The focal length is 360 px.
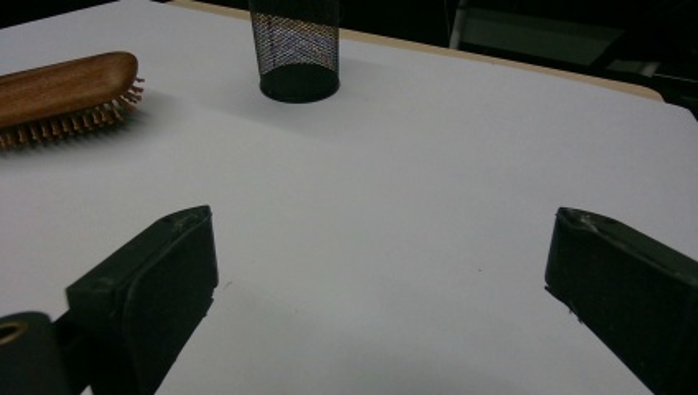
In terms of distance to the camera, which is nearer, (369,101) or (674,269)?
(674,269)

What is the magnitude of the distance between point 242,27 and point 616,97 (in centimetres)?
47.3

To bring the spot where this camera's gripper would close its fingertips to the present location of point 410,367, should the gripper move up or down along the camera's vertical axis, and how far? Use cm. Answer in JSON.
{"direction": "down", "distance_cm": 7.3}

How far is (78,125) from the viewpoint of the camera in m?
0.283

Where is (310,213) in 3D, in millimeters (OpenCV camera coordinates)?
(-25, 11, 237)

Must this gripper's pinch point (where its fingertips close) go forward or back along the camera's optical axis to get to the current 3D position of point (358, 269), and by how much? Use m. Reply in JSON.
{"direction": "forward", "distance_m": 0.094}

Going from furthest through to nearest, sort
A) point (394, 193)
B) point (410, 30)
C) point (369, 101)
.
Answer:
point (410, 30), point (369, 101), point (394, 193)

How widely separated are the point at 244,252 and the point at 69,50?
41.0 cm

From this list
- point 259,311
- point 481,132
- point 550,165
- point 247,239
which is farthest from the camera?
point 481,132

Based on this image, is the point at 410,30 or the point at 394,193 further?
the point at 410,30

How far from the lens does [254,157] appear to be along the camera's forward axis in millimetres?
281

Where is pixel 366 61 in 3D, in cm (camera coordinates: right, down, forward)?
(2.1, -16.1, 42.7)

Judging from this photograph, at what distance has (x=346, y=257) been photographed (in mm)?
212

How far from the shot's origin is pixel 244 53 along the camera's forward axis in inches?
17.13

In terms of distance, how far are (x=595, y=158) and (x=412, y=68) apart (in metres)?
0.212

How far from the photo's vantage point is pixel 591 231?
0.076 meters

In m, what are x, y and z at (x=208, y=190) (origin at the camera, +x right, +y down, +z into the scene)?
(-0.099, -0.005, 0.252)

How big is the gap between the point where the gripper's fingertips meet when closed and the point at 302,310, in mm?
96

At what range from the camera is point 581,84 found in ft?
1.296

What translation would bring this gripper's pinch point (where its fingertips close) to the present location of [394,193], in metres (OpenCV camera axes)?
(0.024, -0.009, 0.142)

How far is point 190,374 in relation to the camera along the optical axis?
16.1 cm

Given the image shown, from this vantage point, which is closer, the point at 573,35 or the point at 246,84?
the point at 246,84

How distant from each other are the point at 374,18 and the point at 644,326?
2.128 metres

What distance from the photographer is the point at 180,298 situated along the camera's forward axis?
0.073m

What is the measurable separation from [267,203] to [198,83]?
8.18 inches

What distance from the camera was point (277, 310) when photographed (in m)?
0.186

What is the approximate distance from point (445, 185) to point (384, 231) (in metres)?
0.067
